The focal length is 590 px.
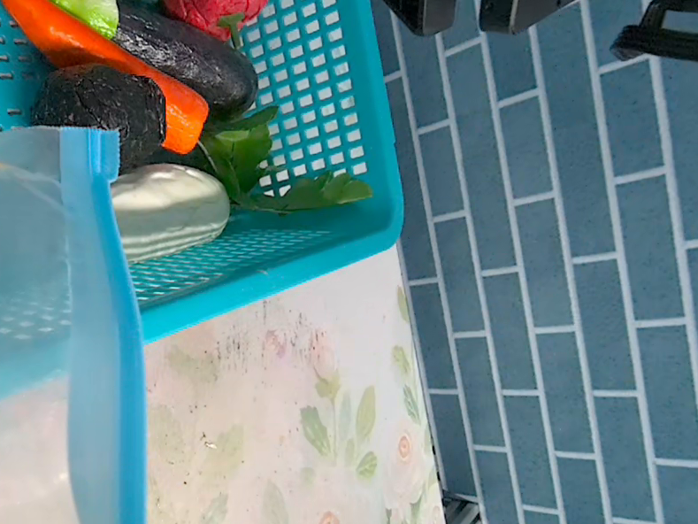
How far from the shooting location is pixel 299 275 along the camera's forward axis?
1.116 feet

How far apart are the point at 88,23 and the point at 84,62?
0.082 feet

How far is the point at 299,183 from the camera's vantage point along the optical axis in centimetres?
45.1

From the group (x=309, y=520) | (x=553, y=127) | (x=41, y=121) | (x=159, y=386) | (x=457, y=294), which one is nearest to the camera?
(x=41, y=121)

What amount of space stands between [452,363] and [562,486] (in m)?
0.161

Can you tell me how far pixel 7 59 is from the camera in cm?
29.4

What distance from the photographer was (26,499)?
0.897 ft

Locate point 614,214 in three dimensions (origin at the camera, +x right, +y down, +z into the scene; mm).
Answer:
(227, -36, 673)

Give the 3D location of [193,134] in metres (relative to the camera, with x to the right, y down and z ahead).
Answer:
(-0.097, -0.073, 0.364)

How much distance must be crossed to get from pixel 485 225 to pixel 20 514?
22.29 inches

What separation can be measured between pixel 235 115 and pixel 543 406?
484 millimetres

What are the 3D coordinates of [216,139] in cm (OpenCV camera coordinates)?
(-8.9, -7.4, 39.0)

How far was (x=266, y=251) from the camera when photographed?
35.6 cm

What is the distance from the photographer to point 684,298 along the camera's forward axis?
2.173 feet

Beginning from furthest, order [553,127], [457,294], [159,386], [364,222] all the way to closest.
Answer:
[457,294], [553,127], [364,222], [159,386]

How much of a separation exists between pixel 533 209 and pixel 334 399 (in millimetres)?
292

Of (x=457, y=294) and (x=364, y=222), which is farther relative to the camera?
(x=457, y=294)

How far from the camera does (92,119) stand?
28.0 cm

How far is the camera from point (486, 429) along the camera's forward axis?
765 mm

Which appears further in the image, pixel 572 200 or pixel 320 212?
pixel 572 200

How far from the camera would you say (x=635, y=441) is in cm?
70.0

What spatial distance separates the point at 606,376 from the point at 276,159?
0.427m
